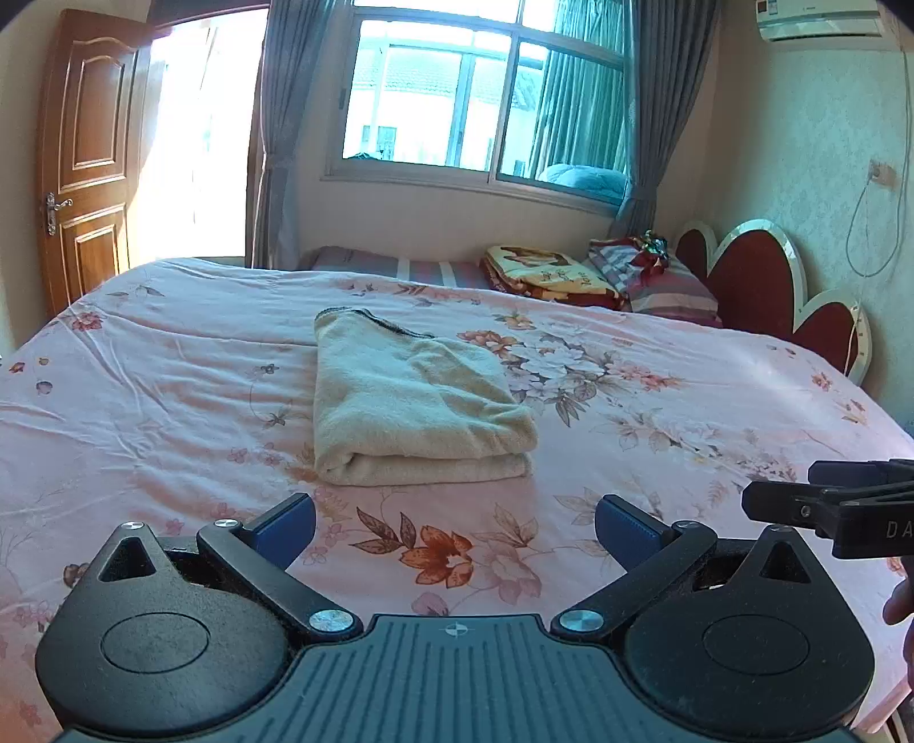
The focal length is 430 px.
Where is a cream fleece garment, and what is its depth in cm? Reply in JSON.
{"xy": [412, 405], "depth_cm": 36.3}
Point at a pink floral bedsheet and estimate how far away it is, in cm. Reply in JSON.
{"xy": [172, 354], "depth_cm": 43.4}
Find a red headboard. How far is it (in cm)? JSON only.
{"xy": [760, 291], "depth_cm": 147.5}
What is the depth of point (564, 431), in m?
0.446
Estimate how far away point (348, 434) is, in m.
0.324
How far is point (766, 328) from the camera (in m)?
1.451
